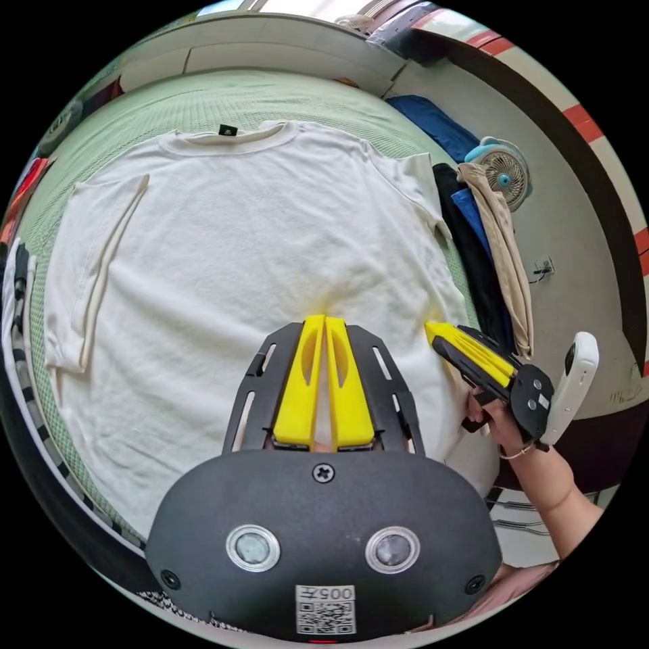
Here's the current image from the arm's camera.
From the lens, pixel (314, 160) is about 8.6 in away.
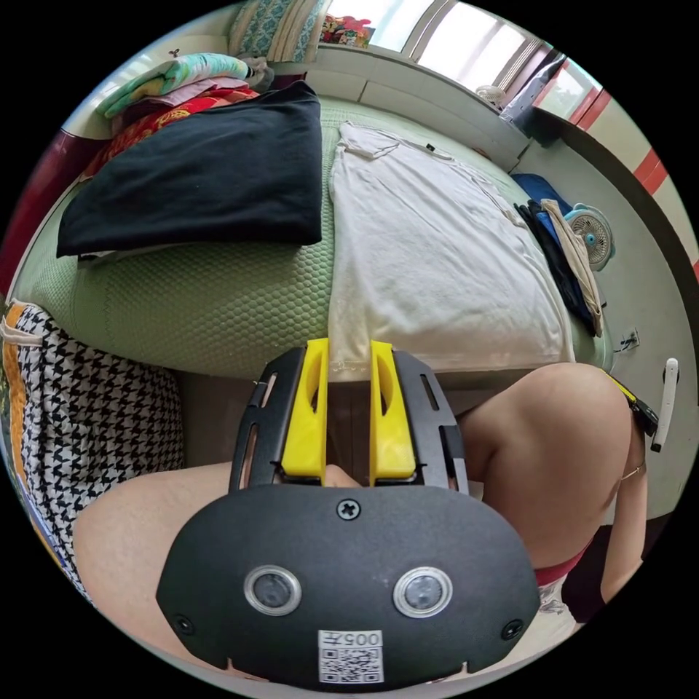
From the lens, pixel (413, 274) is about 9.2 in away.
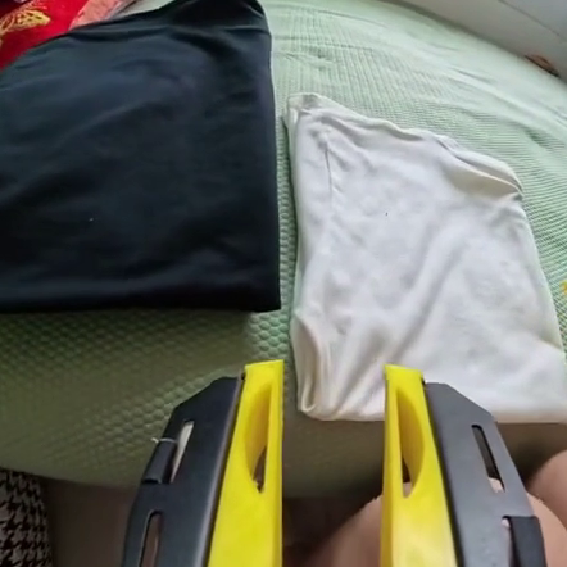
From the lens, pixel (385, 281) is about 12.6 in away.
